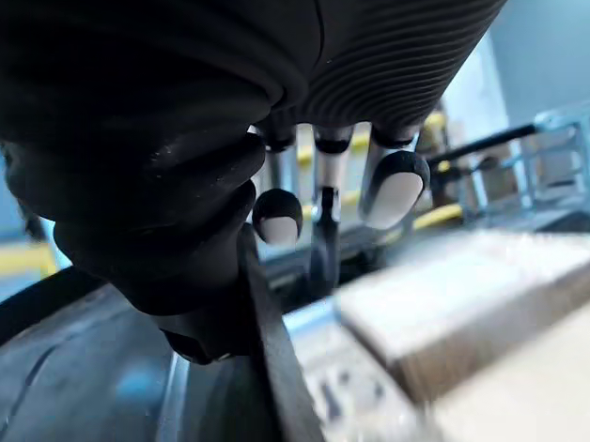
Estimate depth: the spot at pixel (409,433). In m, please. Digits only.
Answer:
0.107
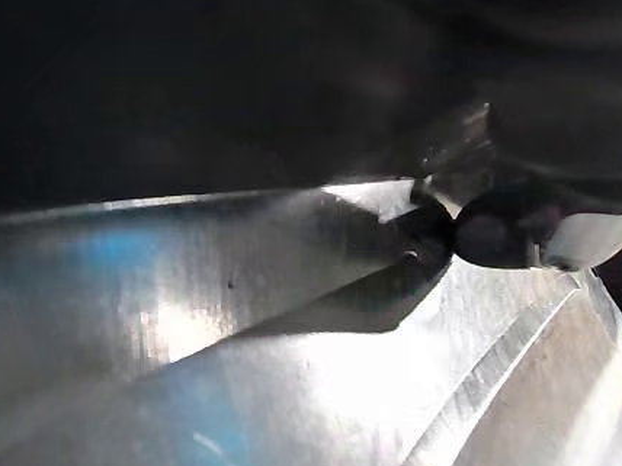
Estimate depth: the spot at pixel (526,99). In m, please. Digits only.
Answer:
0.060
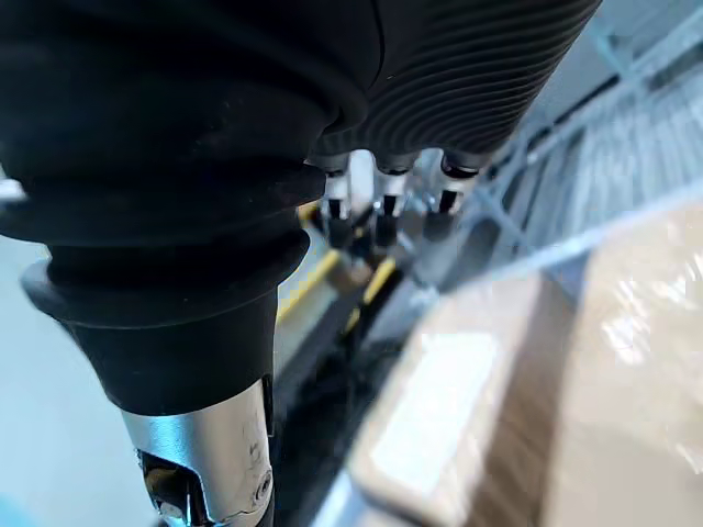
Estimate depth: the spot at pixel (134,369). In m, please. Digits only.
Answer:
0.067
